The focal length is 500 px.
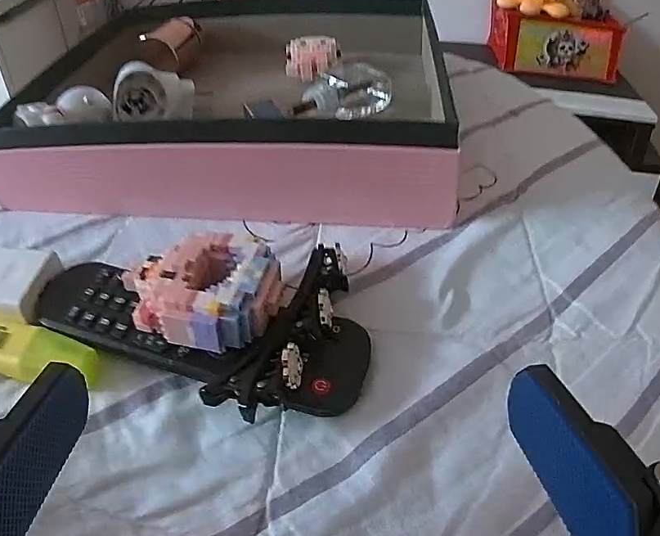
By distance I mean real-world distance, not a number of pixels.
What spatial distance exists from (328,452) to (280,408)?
0.026 meters

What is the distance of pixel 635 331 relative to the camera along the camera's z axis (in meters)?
0.191

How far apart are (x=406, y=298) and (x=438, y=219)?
5.2 cm

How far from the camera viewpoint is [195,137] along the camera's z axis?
0.227 m

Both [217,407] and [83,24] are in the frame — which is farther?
[83,24]

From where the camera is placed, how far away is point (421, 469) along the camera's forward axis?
158 millimetres

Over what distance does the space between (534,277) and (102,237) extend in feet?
0.715

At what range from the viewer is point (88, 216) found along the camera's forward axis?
264mm

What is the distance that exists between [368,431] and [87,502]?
4.03 inches

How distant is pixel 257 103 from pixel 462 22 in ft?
3.695

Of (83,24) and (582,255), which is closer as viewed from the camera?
(582,255)

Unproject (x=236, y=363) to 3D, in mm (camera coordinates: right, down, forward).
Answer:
(-33, 35, 179)

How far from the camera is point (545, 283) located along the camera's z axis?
21.4cm

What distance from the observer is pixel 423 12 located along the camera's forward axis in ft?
1.235

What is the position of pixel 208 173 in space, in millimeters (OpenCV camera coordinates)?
(-59, -46, 238)

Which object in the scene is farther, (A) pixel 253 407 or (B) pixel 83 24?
(B) pixel 83 24

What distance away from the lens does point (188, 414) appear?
0.580 feet

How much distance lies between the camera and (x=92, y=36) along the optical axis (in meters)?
0.348

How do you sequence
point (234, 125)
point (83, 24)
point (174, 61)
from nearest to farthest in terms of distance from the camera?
point (234, 125) < point (174, 61) < point (83, 24)

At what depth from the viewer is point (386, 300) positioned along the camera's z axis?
0.213 metres

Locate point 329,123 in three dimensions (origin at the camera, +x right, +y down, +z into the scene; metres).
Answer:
(0.000, -0.064, 0.217)

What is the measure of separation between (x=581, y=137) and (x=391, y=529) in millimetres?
279

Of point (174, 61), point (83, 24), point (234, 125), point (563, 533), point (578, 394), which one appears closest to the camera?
point (563, 533)
